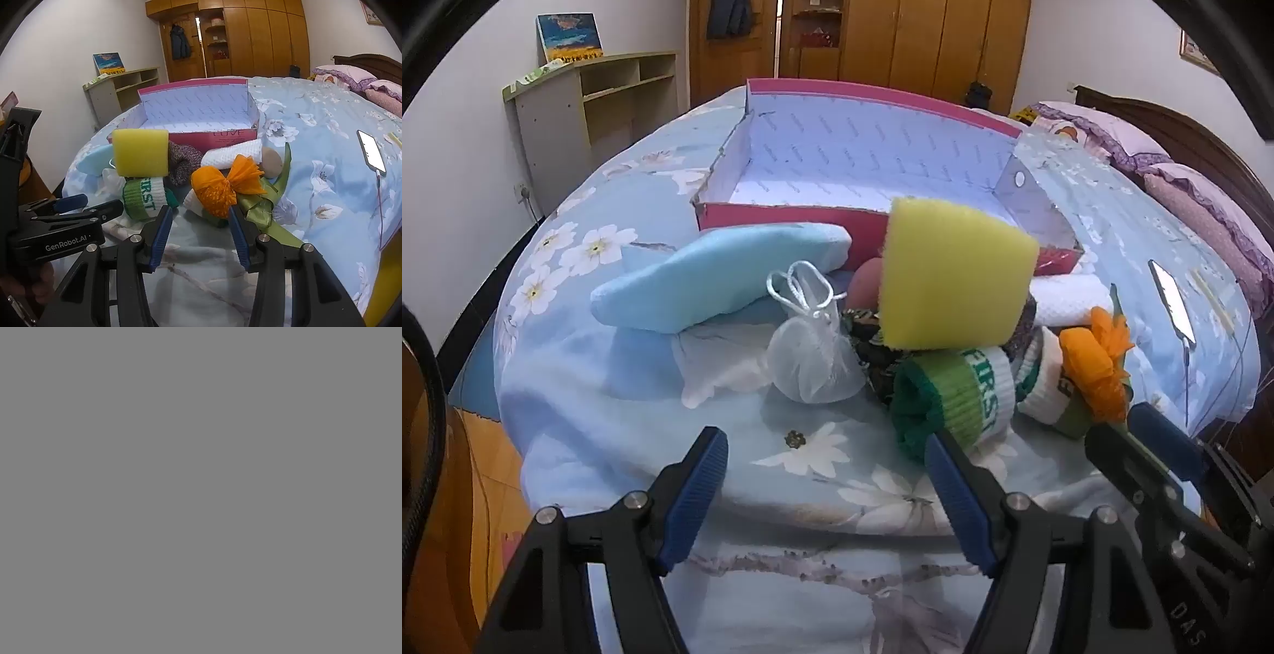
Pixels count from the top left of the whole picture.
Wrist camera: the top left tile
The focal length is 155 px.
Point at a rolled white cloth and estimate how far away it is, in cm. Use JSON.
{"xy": [231, 153], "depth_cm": 18.8}
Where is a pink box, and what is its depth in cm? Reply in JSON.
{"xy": [226, 141], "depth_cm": 22.1}
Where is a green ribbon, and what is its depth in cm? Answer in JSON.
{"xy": [266, 219], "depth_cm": 13.9}
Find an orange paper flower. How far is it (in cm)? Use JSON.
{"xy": [216, 191], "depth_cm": 13.6}
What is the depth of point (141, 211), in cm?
16.3
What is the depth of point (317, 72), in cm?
103.6
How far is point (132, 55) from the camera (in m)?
1.752
